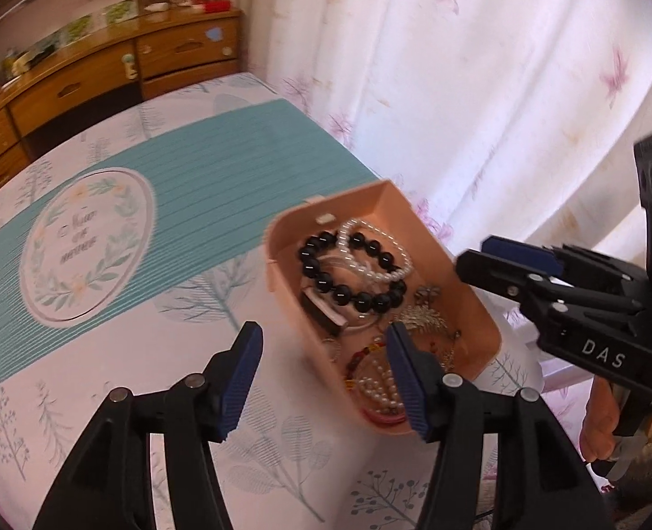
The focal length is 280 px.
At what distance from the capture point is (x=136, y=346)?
0.567 ft

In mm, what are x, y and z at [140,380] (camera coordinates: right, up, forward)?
(-140, -89, 161)

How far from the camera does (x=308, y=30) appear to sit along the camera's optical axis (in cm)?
40.7

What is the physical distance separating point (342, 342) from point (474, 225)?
0.249 m

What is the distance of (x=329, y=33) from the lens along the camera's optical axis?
0.368 m

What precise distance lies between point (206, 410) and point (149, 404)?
0.021 m

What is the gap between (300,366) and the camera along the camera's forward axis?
194 mm

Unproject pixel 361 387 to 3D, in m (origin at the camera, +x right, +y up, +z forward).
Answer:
(0.026, -0.089, 0.186)

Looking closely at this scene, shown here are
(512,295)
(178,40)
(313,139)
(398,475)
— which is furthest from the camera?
(178,40)

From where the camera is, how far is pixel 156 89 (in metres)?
0.635

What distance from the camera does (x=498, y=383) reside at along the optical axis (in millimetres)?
207

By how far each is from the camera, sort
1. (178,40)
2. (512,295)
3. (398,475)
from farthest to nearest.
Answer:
1. (178,40)
2. (398,475)
3. (512,295)

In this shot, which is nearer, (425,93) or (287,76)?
(425,93)

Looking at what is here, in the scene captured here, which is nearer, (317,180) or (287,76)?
(317,180)

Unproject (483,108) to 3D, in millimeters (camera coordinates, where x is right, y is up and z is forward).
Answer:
(206, 200, 273)

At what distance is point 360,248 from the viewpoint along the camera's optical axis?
24.2 centimetres

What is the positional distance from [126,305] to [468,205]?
399 millimetres

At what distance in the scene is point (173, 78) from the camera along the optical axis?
639 mm

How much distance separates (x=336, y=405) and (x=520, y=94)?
14.80 inches

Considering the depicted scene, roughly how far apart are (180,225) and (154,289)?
6.8cm

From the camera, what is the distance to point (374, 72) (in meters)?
0.324

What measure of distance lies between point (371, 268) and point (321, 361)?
3.27 inches

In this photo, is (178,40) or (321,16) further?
(178,40)
